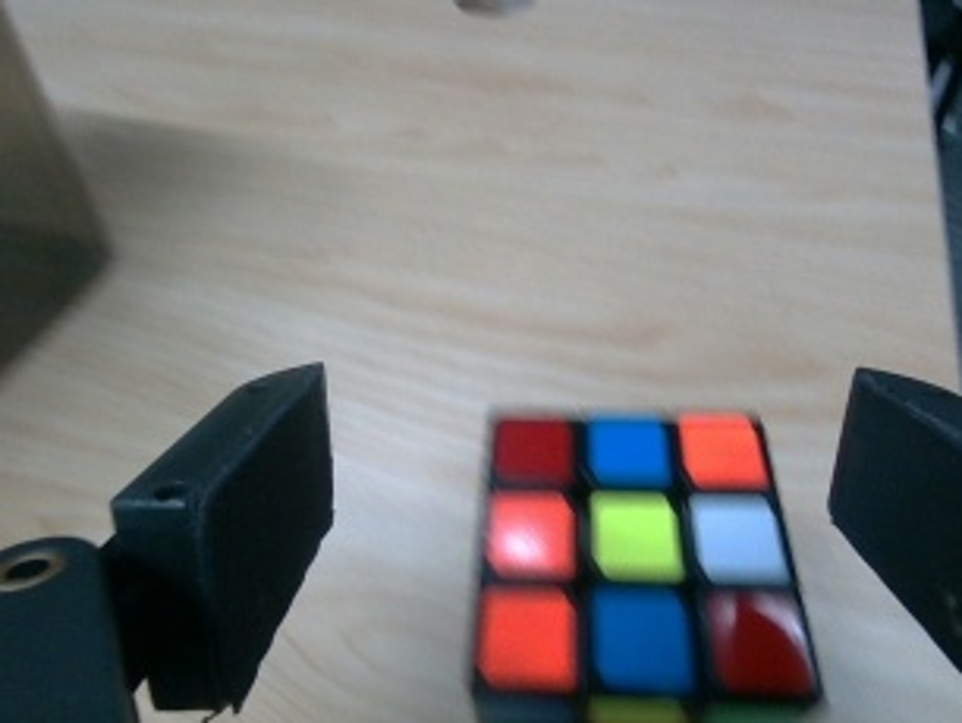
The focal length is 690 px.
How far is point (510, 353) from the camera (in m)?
0.229
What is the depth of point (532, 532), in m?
0.122
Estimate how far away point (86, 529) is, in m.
0.191
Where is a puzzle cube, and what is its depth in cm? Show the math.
Location: (630, 567)
Edge pixels: (479, 583), (793, 583)
Span in pixels = 793 − 479 = 314 px
True span ≈ 5.3 cm
Depth = focal length × true span ÷ span in pixels = 690 × 5.3 ÷ 314 = 11.6 cm
